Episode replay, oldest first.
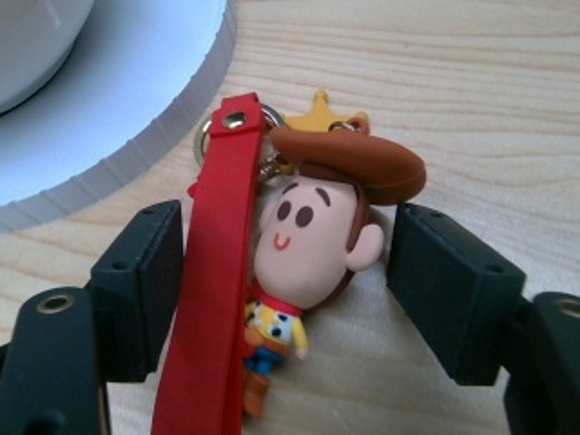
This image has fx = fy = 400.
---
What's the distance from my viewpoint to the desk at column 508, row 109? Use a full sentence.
The desk at column 508, row 109 is at a depth of 13.1 cm.
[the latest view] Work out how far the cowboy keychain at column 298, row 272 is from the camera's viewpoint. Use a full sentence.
The distance from the camera to the cowboy keychain at column 298, row 272 is 9.2 cm.
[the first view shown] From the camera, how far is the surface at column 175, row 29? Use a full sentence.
The surface at column 175, row 29 appears at a camera distance of 14.0 cm.
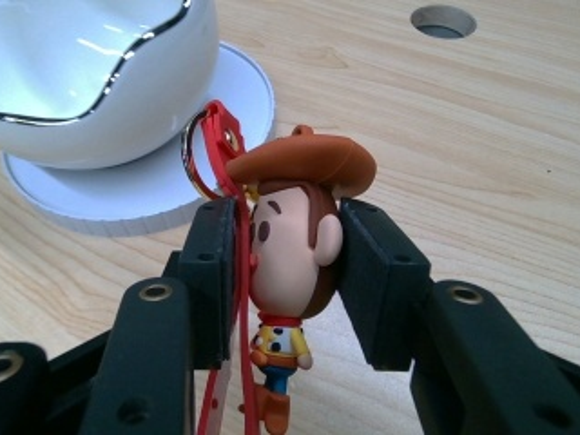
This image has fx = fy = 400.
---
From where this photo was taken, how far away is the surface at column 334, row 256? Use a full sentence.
In camera coordinates, the surface at column 334, row 256 has a depth of 9.1 cm.
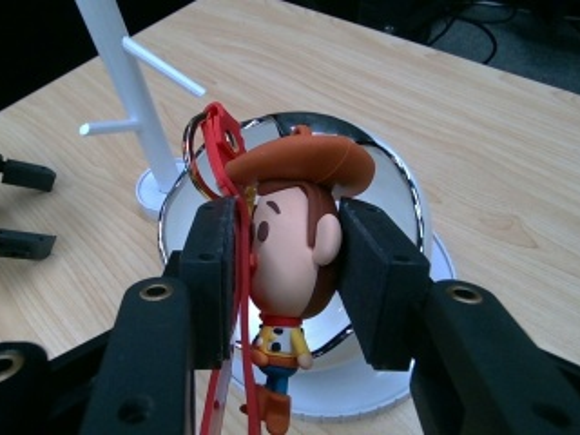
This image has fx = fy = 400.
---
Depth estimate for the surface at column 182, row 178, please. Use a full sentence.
Relative to the camera, the surface at column 182, row 178 sits at a depth of 21.3 cm.
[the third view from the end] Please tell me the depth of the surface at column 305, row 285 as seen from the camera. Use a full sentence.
The camera is separated from the surface at column 305, row 285 by 9.2 cm.
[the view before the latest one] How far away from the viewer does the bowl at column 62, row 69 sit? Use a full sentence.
The estimated depth of the bowl at column 62, row 69 from the camera is 22.1 cm.
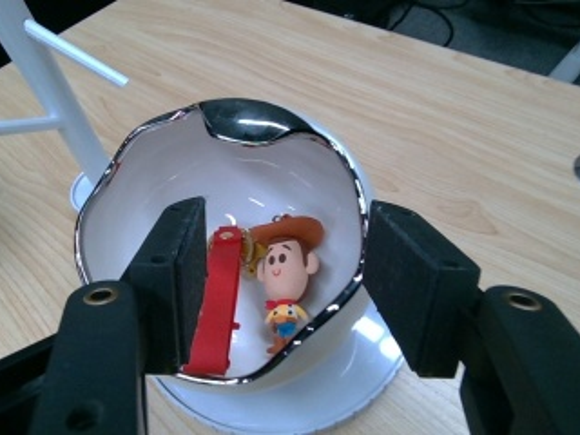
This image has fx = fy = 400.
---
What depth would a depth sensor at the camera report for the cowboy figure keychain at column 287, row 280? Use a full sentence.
The camera is separated from the cowboy figure keychain at column 287, row 280 by 19.8 cm.
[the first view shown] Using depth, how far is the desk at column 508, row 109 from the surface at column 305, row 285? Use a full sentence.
The real-world distance between the desk at column 508, row 109 and the surface at column 305, row 285 is approximately 9.1 cm.
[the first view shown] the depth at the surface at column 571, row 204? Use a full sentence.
The z-distance from the camera to the surface at column 571, row 204 is 11.7 cm.
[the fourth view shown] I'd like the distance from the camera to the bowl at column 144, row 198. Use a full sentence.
The depth of the bowl at column 144, row 198 is 20.1 cm.
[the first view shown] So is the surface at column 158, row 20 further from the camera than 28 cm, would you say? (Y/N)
N
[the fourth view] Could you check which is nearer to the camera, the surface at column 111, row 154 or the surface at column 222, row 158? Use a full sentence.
Checking the surface at column 111, row 154 against the surface at column 222, row 158, the one with less depth is the surface at column 222, row 158.
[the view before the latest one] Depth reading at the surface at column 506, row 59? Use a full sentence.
In camera coordinates, the surface at column 506, row 59 has a depth of 145.0 cm.
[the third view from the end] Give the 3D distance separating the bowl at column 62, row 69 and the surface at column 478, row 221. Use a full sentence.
Going straight from the bowl at column 62, row 69 to the surface at column 478, row 221 covers 25.0 cm.
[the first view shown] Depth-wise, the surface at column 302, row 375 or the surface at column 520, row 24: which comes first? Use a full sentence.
The surface at column 302, row 375 and the surface at column 520, row 24 differ in depth, and the closer of them is the surface at column 302, row 375.
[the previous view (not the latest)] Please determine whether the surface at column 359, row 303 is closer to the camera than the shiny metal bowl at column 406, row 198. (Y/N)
Y
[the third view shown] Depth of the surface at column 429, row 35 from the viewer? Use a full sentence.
The picture puts the surface at column 429, row 35 at a depth of 153.4 cm.
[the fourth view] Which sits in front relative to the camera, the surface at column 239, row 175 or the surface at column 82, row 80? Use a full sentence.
Checking the surface at column 239, row 175 against the surface at column 82, row 80, the one with less depth is the surface at column 239, row 175.
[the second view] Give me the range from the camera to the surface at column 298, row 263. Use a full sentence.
The camera's distance to the surface at column 298, row 263 comes out to 9.1 cm.
